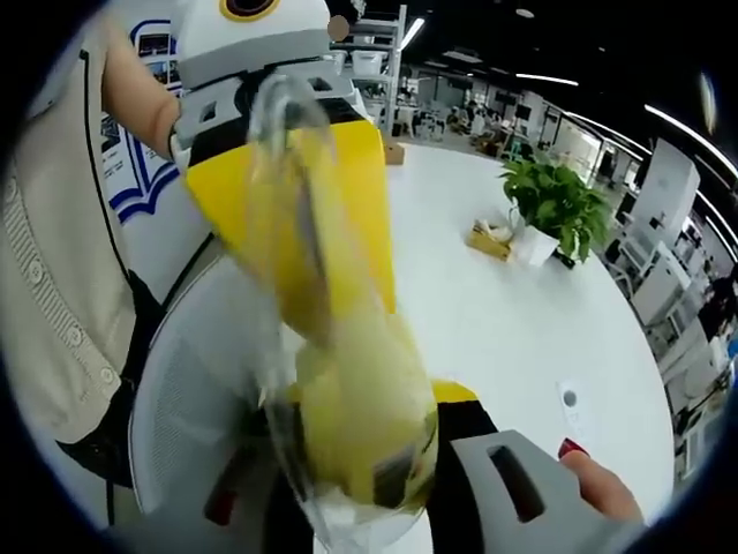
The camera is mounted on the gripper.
Pixel (173, 379) appears at a camera distance of 233 millimeters.
Pixel (491, 104) sits deeper in the scene than pixel (540, 219), by 3511 millimeters.
The direct distance between pixel (421, 299) and pixel (491, 104) works out to 5881 millimeters.
Comparing pixel (473, 135) with pixel (562, 341), the object at greater depth is pixel (473, 135).
Of the pair pixel (421, 299) and pixel (536, 133), the one farther out is pixel (536, 133).
